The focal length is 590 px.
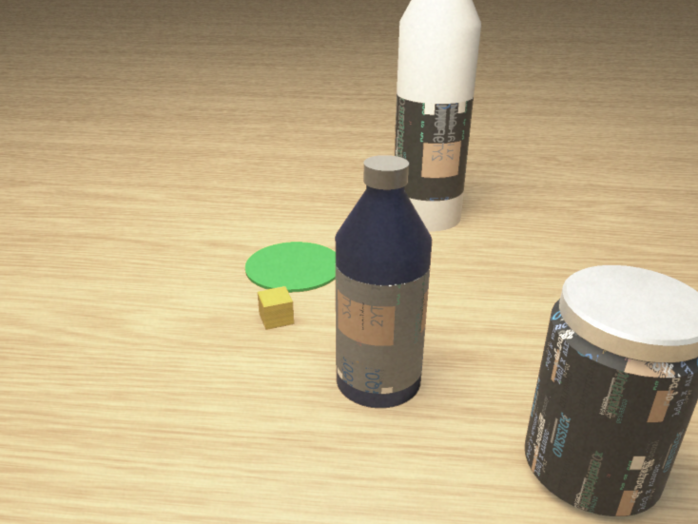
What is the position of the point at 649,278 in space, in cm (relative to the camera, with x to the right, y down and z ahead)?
(18.3, 1.0, 36.0)

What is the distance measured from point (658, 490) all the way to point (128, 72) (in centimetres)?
149.1

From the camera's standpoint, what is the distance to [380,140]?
3.382 feet

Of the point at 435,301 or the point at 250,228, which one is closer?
the point at 435,301

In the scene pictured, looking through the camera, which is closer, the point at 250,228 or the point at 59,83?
the point at 250,228

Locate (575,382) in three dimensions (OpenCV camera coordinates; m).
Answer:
(0.129, 0.069, 0.337)

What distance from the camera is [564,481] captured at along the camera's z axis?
368 millimetres

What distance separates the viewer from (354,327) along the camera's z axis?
42.6 cm

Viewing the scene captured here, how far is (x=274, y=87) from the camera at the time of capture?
1.365 meters

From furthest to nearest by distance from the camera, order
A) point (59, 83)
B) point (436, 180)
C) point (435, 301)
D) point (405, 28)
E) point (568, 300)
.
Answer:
point (59, 83), point (436, 180), point (405, 28), point (435, 301), point (568, 300)

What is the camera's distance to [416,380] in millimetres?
459

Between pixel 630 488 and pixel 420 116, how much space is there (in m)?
0.433

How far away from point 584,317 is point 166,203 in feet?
1.988

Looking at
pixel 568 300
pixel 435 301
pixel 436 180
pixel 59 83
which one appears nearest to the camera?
pixel 568 300

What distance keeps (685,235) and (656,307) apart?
452mm

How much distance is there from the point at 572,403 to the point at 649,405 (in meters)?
0.041

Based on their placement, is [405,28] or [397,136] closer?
[405,28]

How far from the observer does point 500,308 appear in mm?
575

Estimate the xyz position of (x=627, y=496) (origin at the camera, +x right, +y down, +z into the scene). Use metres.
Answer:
(0.167, 0.141, 0.356)

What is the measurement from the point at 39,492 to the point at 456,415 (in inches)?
11.44

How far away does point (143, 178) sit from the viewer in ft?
2.851

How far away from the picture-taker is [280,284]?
604mm

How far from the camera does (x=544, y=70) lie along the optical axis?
1549 millimetres
